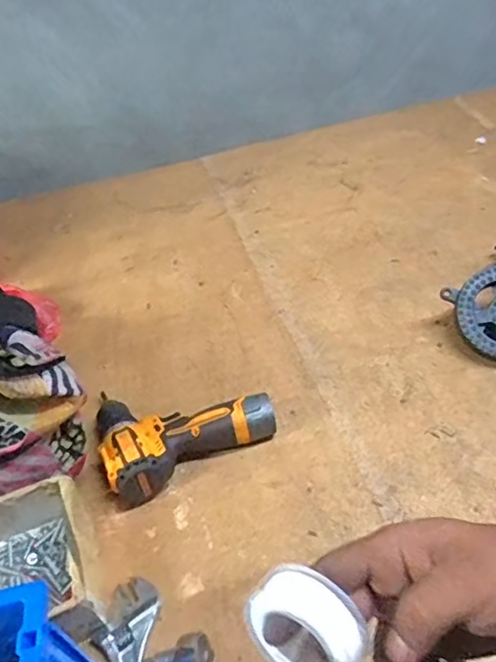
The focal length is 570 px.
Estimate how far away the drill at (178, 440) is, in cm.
72.1
